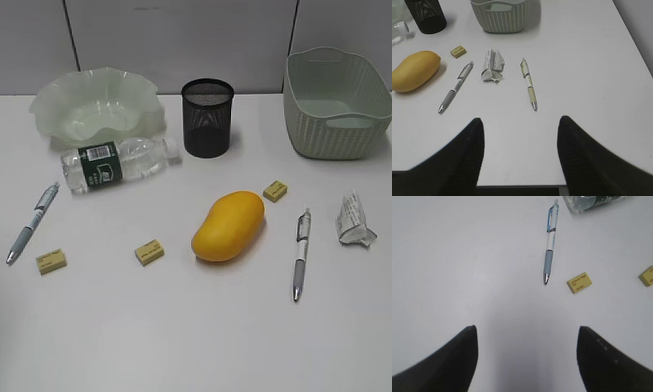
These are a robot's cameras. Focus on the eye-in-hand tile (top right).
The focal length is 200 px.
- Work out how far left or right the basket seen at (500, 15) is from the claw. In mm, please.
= left by 43
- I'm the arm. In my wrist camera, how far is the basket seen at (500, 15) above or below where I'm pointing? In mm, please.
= up by 36
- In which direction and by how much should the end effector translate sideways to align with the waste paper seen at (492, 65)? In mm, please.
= left by 56
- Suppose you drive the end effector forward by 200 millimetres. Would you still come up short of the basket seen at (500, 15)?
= yes
